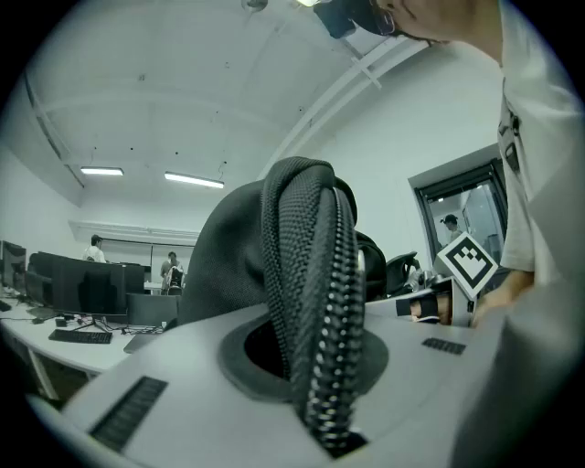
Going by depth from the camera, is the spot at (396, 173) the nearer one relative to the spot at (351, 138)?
yes
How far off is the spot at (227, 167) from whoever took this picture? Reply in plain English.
The z-distance from the camera to the spot at (227, 167) is 9 feet.
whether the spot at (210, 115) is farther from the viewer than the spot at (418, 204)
yes
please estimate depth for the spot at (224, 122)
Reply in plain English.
Looking through the camera, the spot at (224, 122) is about 6 feet away.
